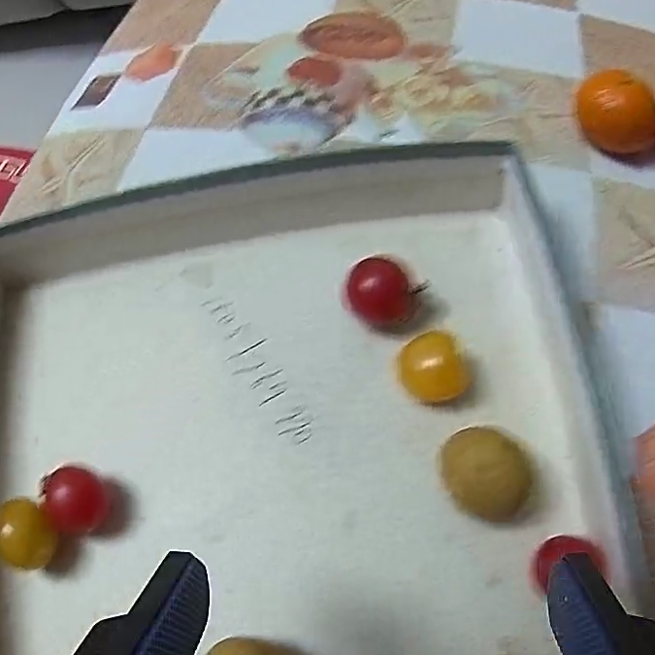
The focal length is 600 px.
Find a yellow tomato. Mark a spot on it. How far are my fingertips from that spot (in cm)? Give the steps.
Where the fingertips would meet: at (376, 559), depth ≈ 13.1 cm
Yellow tomato: at (433, 369), depth ≈ 17.8 cm
Ahead = object depth - fingertip depth = 17.8 - 13.1 = 4.7 cm
Right of the fingertips ≈ 1.7 cm
Down from the fingertips ≈ -4.5 cm
Distance = √(ahead² + right² + down²) = √(4.7² + 1.7² + (-4.5)²) = 6.7 cm
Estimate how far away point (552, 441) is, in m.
0.19
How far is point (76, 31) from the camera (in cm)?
107.6
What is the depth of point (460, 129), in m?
0.24
